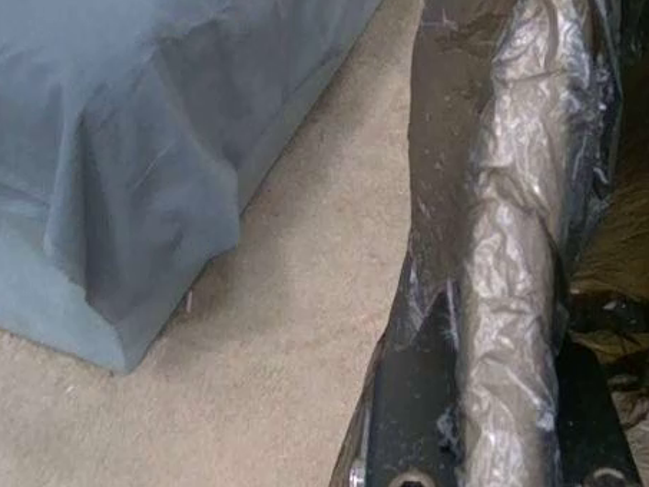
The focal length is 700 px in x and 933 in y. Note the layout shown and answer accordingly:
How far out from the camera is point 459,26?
0.13 meters

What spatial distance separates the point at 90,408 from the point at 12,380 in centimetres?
10.1

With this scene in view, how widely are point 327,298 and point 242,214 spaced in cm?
16.8

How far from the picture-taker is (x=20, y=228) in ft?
2.31

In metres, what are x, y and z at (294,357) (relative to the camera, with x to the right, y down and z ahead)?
(-0.031, 0.095, 0.783)

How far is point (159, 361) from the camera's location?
2.620 feet

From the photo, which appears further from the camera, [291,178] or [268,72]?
[291,178]

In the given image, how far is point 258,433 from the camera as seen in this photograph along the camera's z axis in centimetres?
72.6

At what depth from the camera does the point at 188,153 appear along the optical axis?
0.65 metres

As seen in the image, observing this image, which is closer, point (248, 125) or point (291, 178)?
point (248, 125)

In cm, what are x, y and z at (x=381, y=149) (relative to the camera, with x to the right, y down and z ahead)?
(8.5, -10.0, 100.0)

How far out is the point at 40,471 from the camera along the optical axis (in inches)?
28.53

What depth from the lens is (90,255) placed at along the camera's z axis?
640mm

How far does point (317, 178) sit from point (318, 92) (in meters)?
0.12

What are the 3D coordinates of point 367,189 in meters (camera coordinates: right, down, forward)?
(0.061, -0.054, 0.948)

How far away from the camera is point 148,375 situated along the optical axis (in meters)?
0.79

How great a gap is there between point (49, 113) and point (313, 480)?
338 millimetres

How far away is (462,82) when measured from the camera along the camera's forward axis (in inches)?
5.15

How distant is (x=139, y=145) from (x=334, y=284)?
11.74 inches

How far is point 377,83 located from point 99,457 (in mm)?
599
